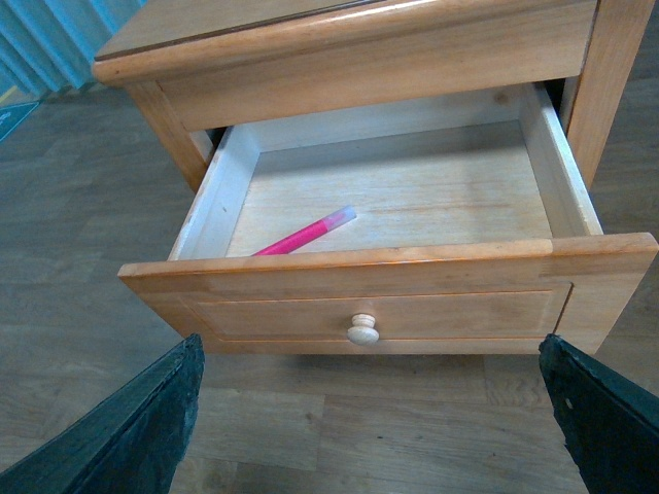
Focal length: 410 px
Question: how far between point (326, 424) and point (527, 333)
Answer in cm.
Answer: about 38.8cm

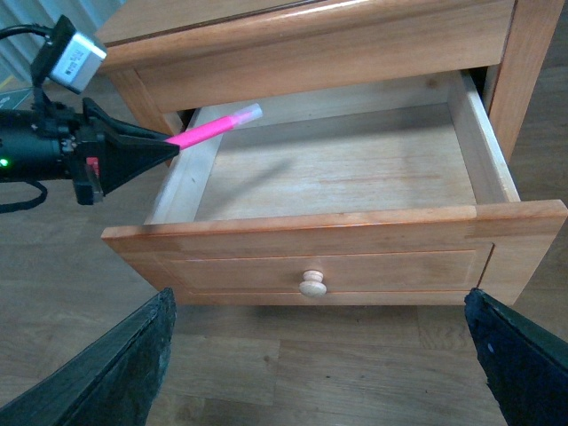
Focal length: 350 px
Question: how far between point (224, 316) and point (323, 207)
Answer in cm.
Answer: about 38.5cm

